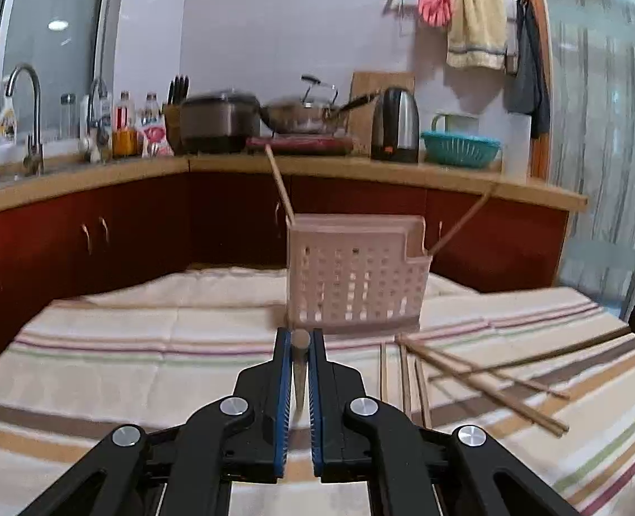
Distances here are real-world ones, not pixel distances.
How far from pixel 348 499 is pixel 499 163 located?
1221 millimetres

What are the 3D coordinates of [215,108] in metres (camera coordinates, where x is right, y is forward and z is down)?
(-0.345, 1.072, -0.514)

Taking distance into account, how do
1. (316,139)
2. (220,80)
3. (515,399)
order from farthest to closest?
(220,80), (316,139), (515,399)

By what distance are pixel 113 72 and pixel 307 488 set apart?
1644 millimetres

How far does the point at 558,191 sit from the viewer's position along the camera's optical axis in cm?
67.7

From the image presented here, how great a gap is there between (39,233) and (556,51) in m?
1.992

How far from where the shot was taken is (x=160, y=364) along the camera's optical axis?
1.165 feet

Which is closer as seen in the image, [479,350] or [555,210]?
[479,350]

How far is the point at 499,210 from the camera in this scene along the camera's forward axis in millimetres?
743

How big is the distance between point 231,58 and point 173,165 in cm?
84.8

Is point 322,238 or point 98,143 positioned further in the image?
point 98,143

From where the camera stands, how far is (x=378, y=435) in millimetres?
70

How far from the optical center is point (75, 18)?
102.1cm

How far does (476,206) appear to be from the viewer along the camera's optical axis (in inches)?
29.15

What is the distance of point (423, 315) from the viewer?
500 mm

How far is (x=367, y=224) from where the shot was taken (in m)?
0.455

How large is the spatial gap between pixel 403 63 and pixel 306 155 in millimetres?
633

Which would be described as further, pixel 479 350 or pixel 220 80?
pixel 220 80

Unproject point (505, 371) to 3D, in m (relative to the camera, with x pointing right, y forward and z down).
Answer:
(0.232, 0.363, 0.138)

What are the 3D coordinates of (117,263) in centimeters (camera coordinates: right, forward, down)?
(-52.1, 79.5, 1.5)

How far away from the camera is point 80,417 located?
0.828 feet

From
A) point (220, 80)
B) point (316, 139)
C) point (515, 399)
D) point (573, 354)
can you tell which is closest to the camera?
point (515, 399)

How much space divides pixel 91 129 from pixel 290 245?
1.178 meters
